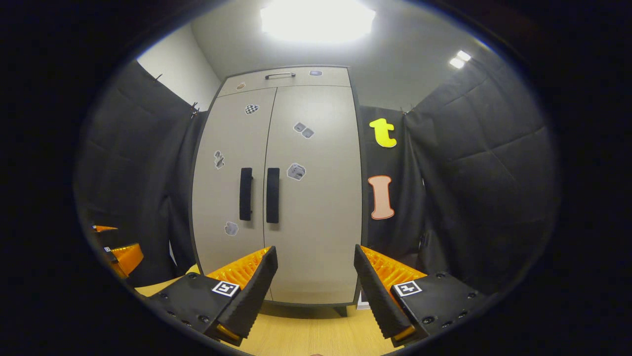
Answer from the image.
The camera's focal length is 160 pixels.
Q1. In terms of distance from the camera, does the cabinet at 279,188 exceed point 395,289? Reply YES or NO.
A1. YES

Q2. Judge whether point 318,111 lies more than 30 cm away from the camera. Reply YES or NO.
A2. YES

